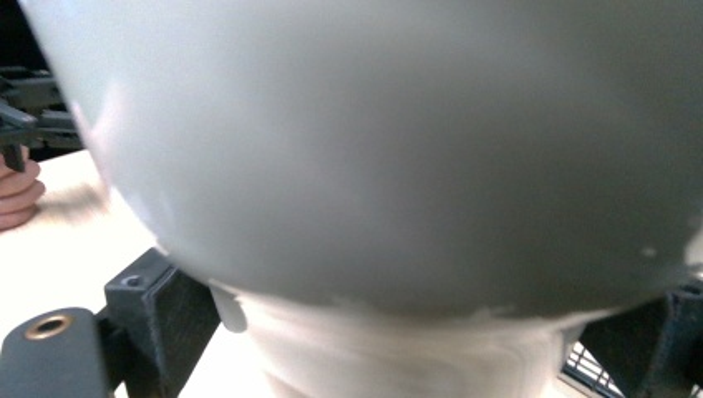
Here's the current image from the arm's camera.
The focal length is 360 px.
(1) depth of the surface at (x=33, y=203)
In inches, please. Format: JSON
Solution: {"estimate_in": 12.6}
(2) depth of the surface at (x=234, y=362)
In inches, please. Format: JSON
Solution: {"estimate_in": 7.7}
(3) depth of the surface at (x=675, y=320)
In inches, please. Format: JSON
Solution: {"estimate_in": 2.4}
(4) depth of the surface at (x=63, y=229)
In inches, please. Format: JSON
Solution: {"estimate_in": 12.1}
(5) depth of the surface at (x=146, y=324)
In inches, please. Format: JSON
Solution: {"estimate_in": 2.5}
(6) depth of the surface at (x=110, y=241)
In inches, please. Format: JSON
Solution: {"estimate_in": 11.4}
